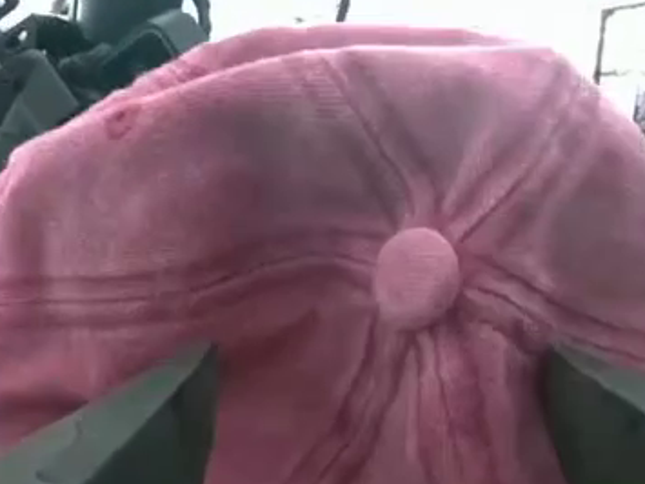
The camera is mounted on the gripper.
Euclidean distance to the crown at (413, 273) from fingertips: 2.1 cm
